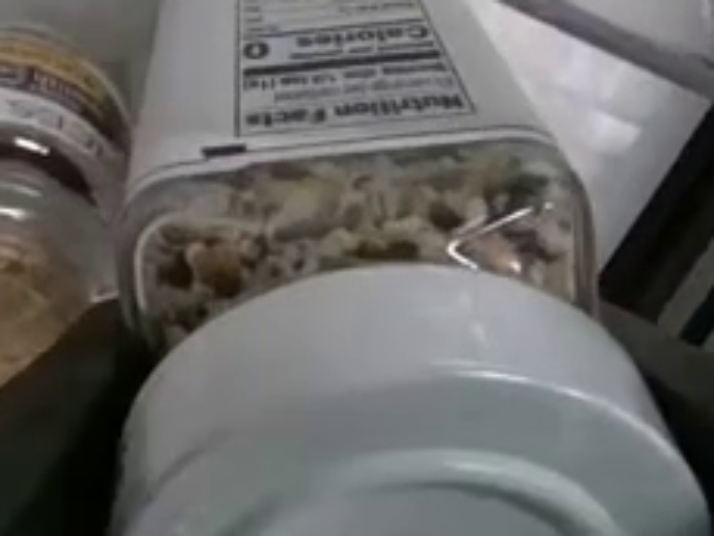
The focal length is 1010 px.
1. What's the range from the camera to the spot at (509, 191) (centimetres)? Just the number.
8.5
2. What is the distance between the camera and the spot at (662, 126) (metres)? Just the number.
0.189
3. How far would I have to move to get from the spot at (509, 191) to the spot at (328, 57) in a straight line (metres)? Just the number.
0.033
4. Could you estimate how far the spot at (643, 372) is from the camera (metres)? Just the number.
0.086
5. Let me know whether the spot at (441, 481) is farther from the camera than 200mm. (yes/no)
no
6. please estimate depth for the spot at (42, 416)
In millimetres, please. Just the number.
74
